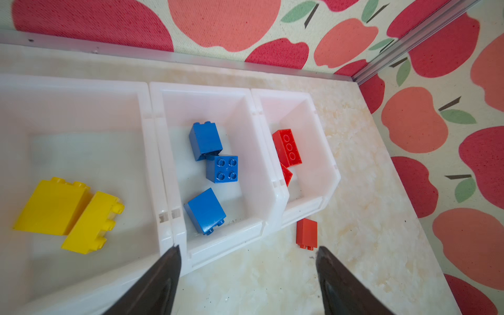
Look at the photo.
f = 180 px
To widen the gripper's gap from the blue square lego located at (x=203, y=209), is a move to the left or to the right needed?

right

Looking at this shot, are the fingertips on the right side of the blue square brick located at (x=221, y=164)? Answer yes or no.

Yes.

